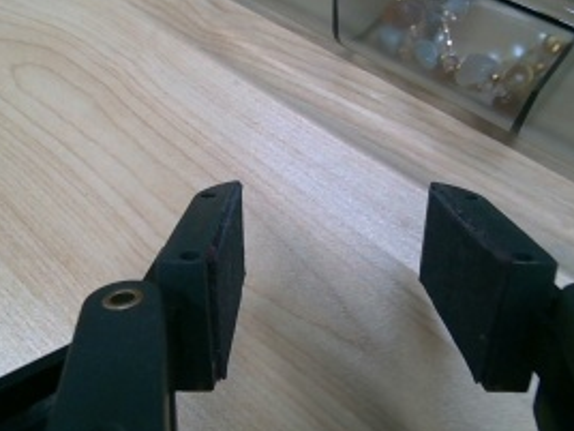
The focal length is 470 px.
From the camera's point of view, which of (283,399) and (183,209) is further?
(183,209)

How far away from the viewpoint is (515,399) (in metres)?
0.100

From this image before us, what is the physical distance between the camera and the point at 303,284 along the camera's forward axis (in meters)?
0.116

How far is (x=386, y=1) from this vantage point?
6.31 inches

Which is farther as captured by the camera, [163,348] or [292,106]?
[292,106]

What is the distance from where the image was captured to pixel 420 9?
0.156m

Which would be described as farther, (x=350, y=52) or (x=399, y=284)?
(x=350, y=52)

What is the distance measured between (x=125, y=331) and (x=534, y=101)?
0.126m

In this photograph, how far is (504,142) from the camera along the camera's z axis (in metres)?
0.130

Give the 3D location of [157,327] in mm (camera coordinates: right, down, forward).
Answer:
(-17, 15, 63)

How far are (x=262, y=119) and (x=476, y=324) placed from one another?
0.089 meters

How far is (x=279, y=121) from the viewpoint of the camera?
0.461 ft

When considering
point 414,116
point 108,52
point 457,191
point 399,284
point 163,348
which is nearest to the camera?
point 163,348

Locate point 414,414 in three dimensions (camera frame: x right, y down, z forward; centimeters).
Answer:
(2.8, 4.3, 10.1)

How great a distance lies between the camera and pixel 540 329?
0.235ft

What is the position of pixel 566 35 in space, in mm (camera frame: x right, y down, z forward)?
(90, -58, 145)

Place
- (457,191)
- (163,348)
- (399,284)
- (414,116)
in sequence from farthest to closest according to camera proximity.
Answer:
(414,116)
(399,284)
(457,191)
(163,348)

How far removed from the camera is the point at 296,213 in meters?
0.126

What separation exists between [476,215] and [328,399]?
52 mm

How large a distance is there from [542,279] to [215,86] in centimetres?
11.3

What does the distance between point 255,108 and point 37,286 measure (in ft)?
0.259

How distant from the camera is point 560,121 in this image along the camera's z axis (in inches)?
5.17

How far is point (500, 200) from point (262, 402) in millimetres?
79
